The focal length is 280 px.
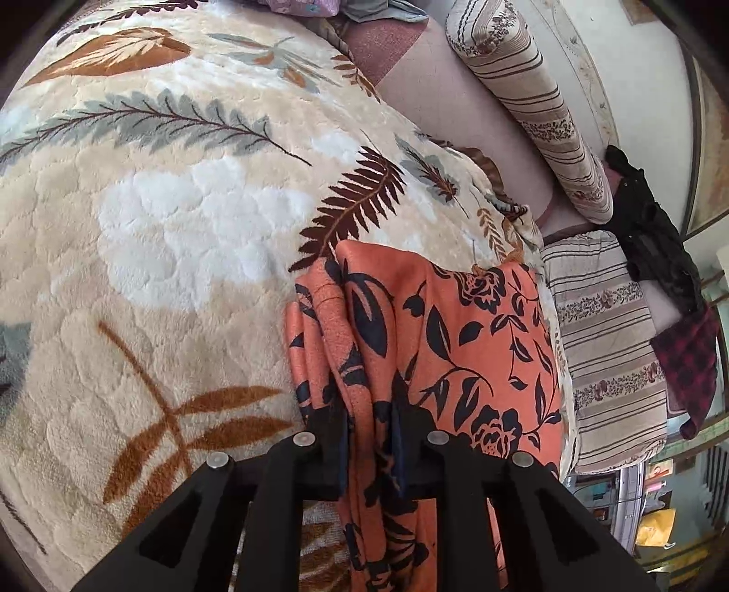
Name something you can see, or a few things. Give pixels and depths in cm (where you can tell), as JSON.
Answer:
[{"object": "striped cushion", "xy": [611, 364]}, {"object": "cream leaf-print blanket", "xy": [160, 219], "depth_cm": 10.1}, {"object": "orange garment", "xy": [456, 328], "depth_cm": 15.6}, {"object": "red plaid cloth", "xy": [688, 364]}]

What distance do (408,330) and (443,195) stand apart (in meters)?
0.298

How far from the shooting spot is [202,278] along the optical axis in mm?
111

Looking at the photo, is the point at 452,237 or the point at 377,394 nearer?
the point at 377,394

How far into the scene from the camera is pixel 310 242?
0.539 ft

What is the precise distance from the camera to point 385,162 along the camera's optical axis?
26.6cm

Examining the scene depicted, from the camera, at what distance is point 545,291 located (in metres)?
0.641

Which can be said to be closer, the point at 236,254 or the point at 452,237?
the point at 236,254

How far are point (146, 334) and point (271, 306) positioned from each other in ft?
0.206

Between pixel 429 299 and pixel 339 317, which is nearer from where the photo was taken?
pixel 339 317

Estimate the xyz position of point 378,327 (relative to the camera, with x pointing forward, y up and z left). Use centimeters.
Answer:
(10.9, -0.6, -0.6)

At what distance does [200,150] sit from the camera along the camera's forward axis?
125 mm

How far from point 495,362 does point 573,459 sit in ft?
2.105

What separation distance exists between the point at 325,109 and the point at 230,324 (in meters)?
0.233

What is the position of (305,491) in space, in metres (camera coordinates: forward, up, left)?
(0.066, -0.050, 0.016)

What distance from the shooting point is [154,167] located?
4.02 inches

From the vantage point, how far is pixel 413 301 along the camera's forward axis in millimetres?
135

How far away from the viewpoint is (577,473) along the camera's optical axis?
54.2 cm
